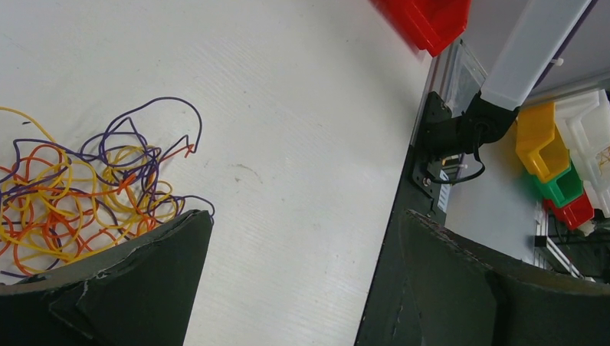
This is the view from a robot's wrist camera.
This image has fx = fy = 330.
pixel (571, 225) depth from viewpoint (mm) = 930
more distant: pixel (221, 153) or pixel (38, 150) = pixel (221, 153)
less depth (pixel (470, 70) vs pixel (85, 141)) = pixel (85, 141)
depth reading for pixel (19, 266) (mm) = 226
